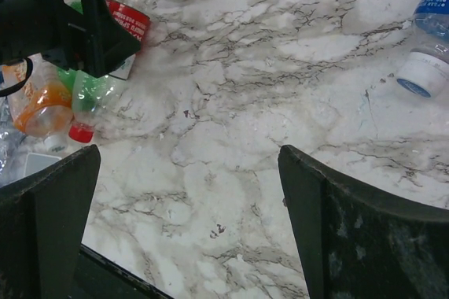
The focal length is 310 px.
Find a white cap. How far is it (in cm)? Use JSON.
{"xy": [423, 75], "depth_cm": 20.7}
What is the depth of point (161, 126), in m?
0.391
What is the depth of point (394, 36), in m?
0.261
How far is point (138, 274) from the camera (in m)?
0.377
